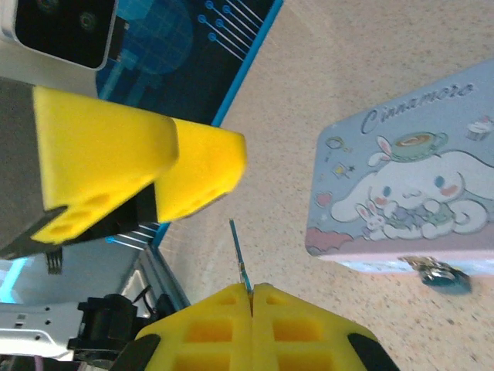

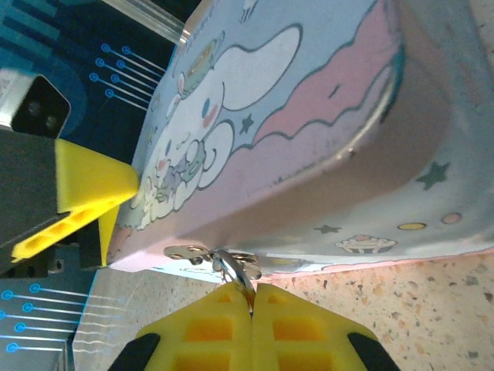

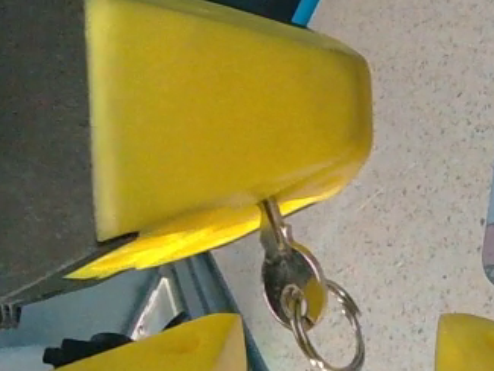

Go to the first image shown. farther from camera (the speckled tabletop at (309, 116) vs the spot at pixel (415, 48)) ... the speckled tabletop at (309, 116)
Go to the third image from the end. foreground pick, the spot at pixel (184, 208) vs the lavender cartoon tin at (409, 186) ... the spot at pixel (184, 208)
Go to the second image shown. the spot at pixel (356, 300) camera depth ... 12 cm
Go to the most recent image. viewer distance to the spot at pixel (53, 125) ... 9 cm
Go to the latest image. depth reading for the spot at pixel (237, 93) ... 8 cm
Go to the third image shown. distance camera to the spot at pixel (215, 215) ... 9 cm
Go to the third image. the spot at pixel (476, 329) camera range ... 8 cm
